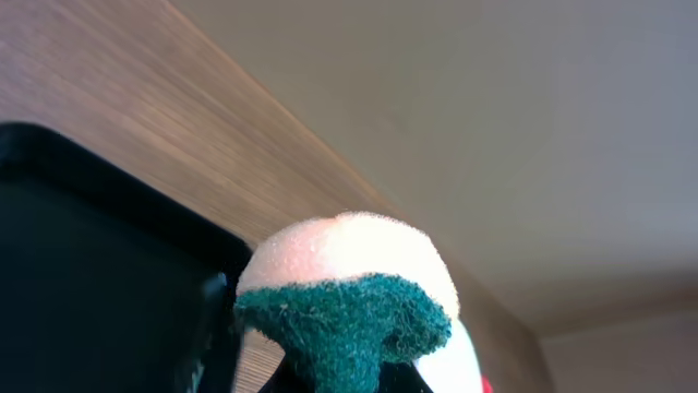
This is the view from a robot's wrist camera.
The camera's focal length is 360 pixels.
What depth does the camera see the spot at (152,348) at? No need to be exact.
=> 24 centimeters
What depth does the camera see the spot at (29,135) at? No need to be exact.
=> 21 centimeters
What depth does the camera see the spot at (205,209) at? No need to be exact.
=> 33 centimeters
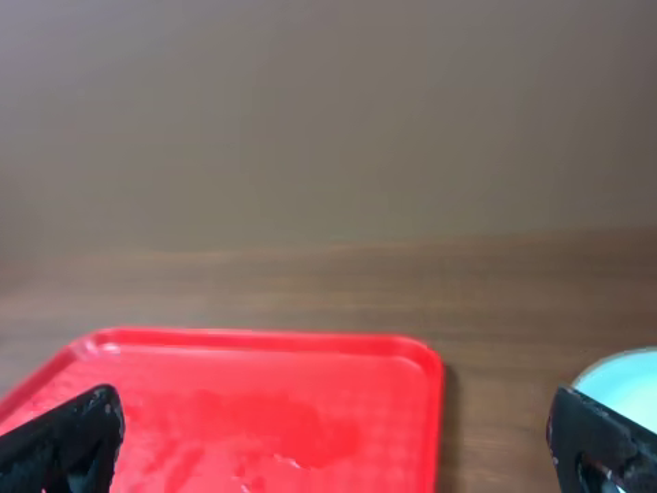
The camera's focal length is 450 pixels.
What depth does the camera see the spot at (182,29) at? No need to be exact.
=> 58 centimeters
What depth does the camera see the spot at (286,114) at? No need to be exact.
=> 59 centimeters
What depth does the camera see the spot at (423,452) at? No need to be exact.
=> 30 centimeters
